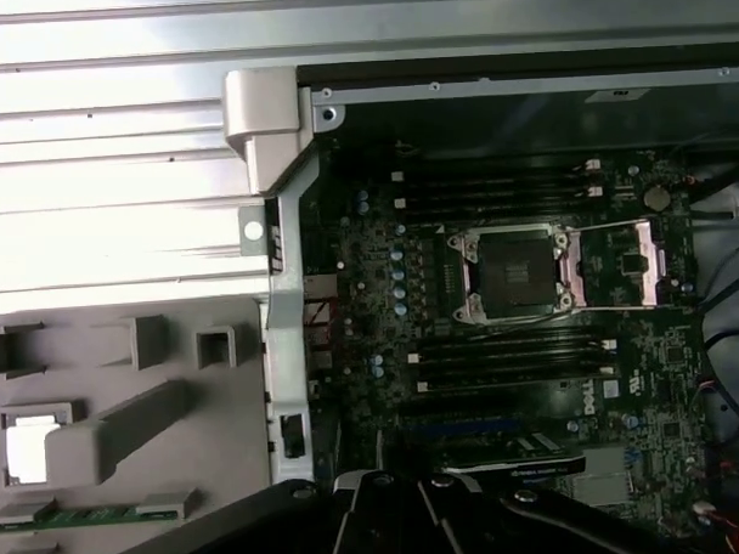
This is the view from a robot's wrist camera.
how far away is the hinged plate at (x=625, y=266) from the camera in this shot I'd estimate 36.6 cm.
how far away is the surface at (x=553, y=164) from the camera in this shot I'd estimate 36.7 cm.
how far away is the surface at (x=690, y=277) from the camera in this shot I'd estimate 36.4 cm.
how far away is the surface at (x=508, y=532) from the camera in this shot I'd estimate 9.4 cm.
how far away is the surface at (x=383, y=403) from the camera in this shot I'd estimate 36.2 cm.
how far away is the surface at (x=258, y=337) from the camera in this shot I'd estimate 37.5 cm.
